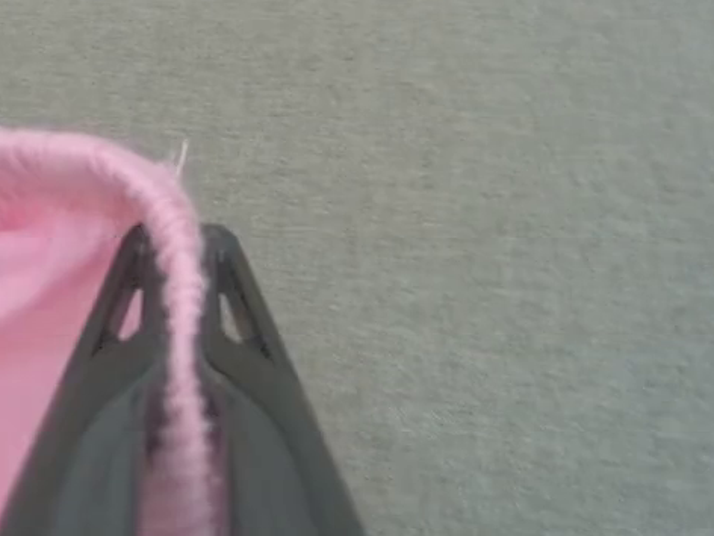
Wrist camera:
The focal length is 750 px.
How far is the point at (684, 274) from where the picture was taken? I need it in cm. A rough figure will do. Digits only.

21

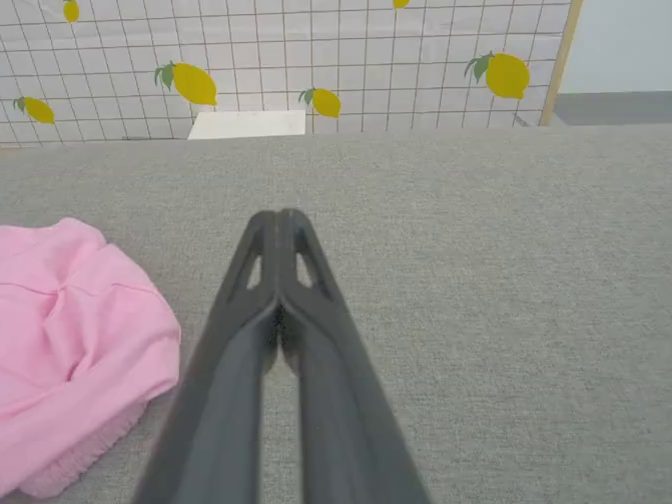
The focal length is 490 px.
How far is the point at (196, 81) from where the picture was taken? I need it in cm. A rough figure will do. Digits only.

87

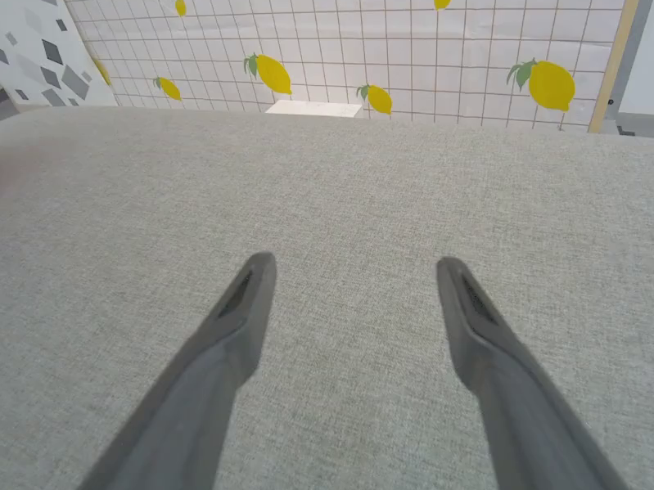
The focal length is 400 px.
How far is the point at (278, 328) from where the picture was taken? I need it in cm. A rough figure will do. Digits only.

20

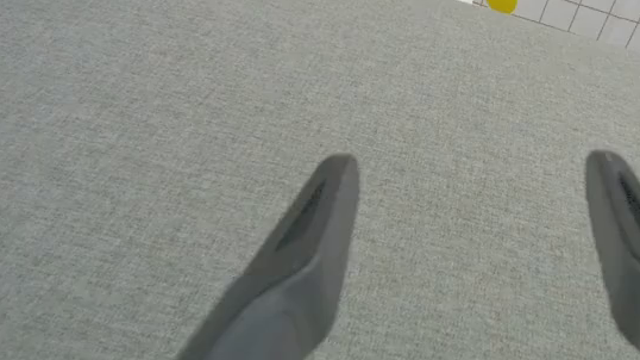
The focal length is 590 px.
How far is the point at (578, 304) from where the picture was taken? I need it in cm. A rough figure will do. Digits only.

20

